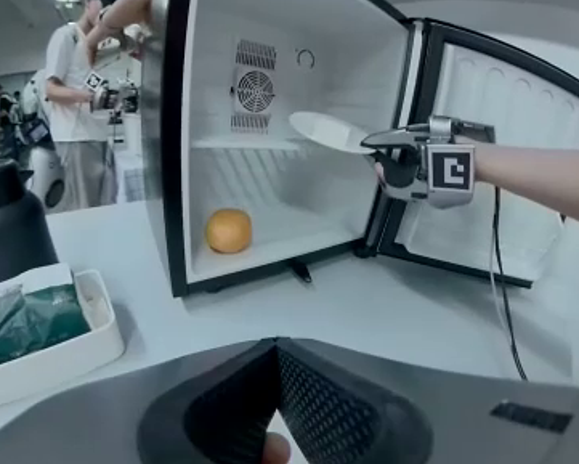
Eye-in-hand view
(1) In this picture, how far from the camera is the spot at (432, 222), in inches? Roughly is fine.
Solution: Roughly 18in
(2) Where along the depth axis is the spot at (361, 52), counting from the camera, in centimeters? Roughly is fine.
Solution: Roughly 42cm
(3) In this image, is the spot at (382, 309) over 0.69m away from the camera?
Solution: No
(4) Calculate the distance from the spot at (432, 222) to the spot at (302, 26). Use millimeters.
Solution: Roughly 471mm
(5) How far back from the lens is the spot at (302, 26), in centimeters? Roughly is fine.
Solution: Roughly 39cm
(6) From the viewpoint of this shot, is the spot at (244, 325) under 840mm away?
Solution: Yes
